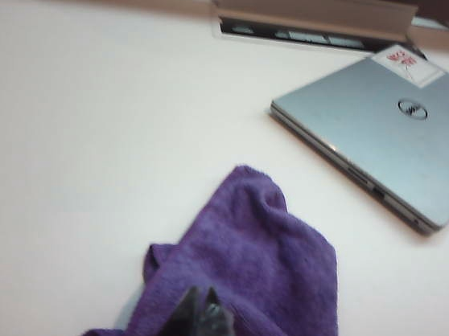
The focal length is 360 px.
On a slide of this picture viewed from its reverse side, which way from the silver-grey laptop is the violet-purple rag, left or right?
right
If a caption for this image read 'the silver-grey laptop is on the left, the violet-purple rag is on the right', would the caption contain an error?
yes
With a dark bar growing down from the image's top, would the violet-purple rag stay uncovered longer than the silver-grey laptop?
yes
